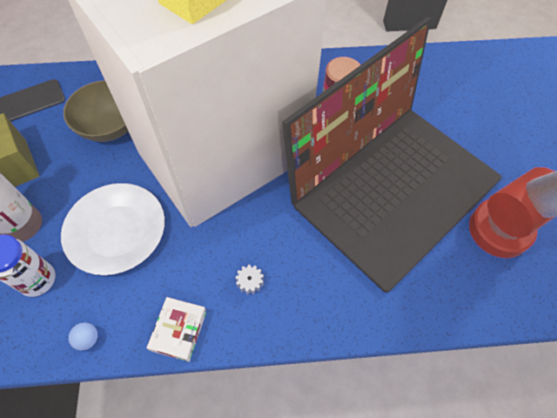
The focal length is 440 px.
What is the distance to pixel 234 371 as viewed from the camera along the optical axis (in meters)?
1.532

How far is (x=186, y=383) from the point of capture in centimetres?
151.2

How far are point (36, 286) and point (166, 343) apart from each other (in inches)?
9.55

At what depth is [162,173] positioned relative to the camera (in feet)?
2.463

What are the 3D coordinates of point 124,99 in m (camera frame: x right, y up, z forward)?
(-0.232, 0.164, 0.658)

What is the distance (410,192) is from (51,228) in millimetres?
687

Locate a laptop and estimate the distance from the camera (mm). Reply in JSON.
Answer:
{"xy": [380, 165], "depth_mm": 882}

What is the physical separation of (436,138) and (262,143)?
395 millimetres

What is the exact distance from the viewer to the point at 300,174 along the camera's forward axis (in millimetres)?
783

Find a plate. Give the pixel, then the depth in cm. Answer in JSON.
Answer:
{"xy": [112, 229], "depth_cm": 81.9}

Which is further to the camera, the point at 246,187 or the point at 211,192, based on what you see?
the point at 246,187

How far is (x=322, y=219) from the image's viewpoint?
2.702 ft

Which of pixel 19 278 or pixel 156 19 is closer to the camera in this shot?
pixel 156 19

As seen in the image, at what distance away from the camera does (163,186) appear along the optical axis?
0.855 metres

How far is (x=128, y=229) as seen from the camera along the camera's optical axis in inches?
32.27

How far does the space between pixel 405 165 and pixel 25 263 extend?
27.61 inches

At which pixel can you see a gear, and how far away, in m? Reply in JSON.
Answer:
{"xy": [251, 276], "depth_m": 0.761}

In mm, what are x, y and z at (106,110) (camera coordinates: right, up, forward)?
(-374, 215, 954)

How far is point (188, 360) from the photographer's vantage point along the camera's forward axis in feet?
2.302

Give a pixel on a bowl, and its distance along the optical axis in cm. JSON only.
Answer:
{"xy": [94, 113], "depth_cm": 94.5}

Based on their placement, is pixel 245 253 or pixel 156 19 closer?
pixel 156 19
